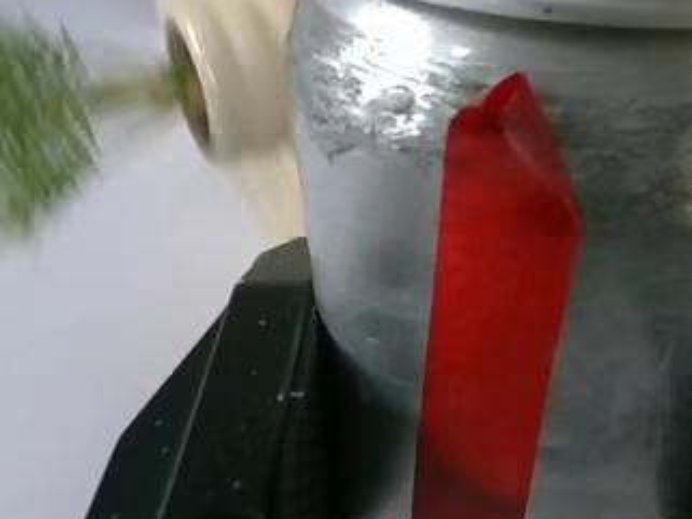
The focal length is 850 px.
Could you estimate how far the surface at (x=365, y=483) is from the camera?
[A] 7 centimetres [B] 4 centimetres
[A] 7 centimetres
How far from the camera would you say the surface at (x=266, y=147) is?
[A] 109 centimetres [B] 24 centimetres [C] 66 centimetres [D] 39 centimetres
[D] 39 centimetres
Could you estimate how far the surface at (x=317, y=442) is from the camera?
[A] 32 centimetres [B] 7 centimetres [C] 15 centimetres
[B] 7 centimetres
